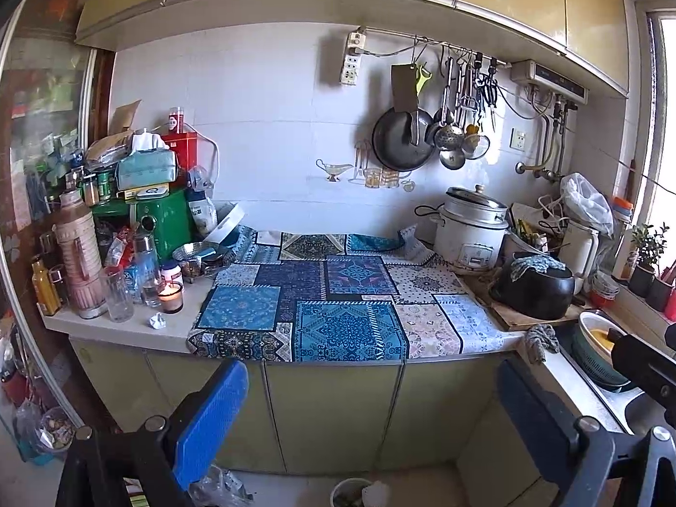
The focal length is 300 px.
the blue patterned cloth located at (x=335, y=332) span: 246 mm.
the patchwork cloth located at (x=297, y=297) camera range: 758 mm.
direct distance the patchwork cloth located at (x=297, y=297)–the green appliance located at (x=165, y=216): 450 mm.
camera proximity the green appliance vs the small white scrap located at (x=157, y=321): The small white scrap.
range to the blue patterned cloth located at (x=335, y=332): 649 mm.
